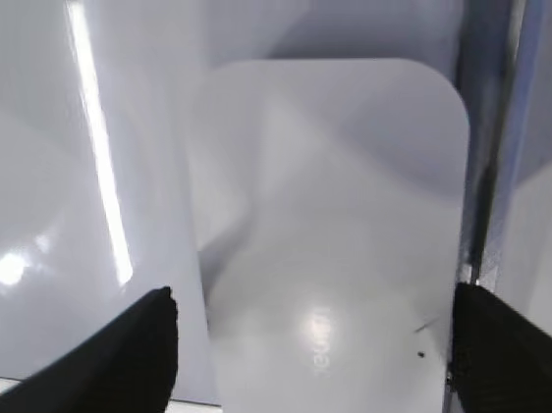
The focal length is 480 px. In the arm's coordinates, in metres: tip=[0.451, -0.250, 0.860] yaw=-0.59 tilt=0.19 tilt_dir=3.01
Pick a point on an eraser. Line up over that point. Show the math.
Eraser: at (334, 227)
Where the gripper would land: (311, 318)
Error right in the picture: about 0.005 m
Error up in the picture: about 0.027 m
Picture right, in the arm's axes = (cos(yaw), sin(yaw)) = (cos(-0.59), sin(-0.59)) = (0.831, -0.556)
Picture up, in the arm's axes = (-sin(yaw), cos(yaw)) = (0.556, 0.831)
Move = error right * picture right + error up * picture up = 0.005 * (0.831, -0.556) + 0.027 * (0.556, 0.831) = (0.019, 0.020) m
Target = tip + move = (0.451, -0.250) + (0.019, 0.020) = (0.470, -0.230) m
Distance to move = sqrt(0.019^2 + 0.020^2) = 0.028 m
Lined up already (within 0.02 m)? 0.028 >= 0.02, so no
